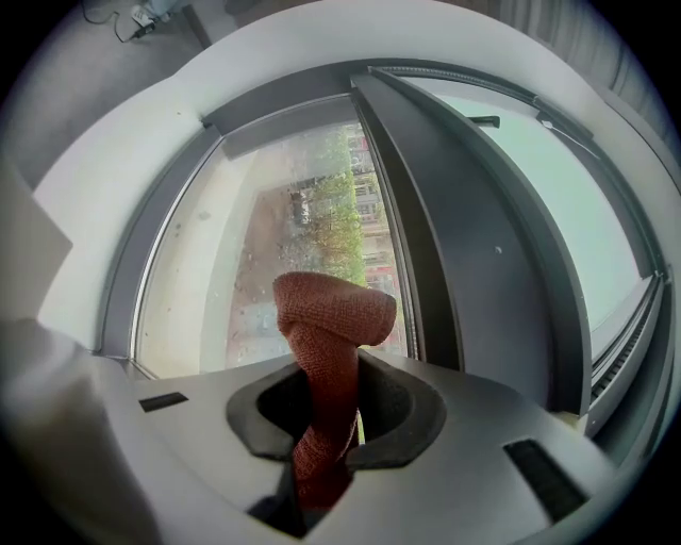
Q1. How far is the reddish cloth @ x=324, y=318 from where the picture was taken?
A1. The distance between the lens and the reddish cloth @ x=324, y=318 is 7.2 centimeters.

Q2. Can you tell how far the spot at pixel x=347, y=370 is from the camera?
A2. The estimated depth of the spot at pixel x=347, y=370 from the camera is 7.4 centimeters.

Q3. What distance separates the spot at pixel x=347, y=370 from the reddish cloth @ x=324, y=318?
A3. The direct distance between the spot at pixel x=347, y=370 and the reddish cloth @ x=324, y=318 works out to 3.1 centimeters.

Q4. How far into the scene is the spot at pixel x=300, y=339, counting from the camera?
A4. The depth of the spot at pixel x=300, y=339 is 7.3 centimeters.

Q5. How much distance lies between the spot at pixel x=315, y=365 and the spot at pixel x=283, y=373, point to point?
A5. Between the spot at pixel x=315, y=365 and the spot at pixel x=283, y=373, the distance is 1.6 centimeters.

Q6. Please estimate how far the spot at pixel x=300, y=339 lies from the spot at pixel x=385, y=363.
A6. The distance separating the spot at pixel x=300, y=339 and the spot at pixel x=385, y=363 is roughly 4.5 centimeters.

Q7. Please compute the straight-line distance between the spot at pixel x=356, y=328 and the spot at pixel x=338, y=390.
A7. Taking depth into account, the spot at pixel x=356, y=328 and the spot at pixel x=338, y=390 are 3.7 centimeters apart.

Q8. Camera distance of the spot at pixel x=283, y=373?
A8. As far as I can tell, the spot at pixel x=283, y=373 is 6.9 centimeters from the camera.

